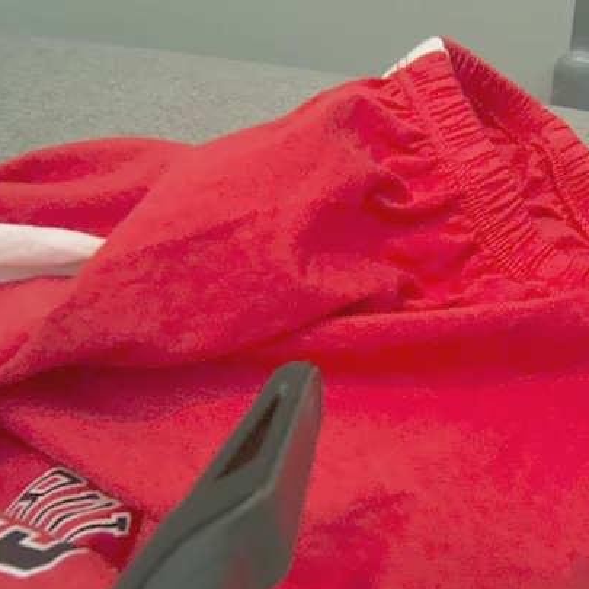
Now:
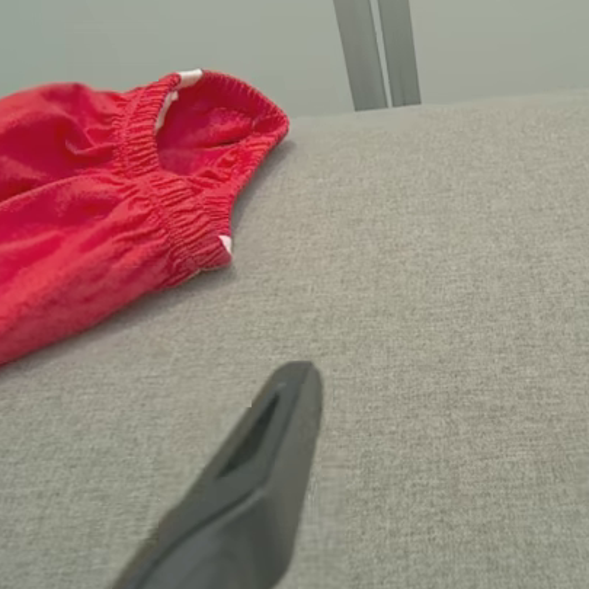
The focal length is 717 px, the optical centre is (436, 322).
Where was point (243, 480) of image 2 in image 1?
on the gripper
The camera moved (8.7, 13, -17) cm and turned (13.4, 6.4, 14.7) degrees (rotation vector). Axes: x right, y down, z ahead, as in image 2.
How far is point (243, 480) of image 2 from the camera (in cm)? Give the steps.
Match in image 1: it moves with the camera, so can't triangulate
Estimated depth ≈ 8.2 cm
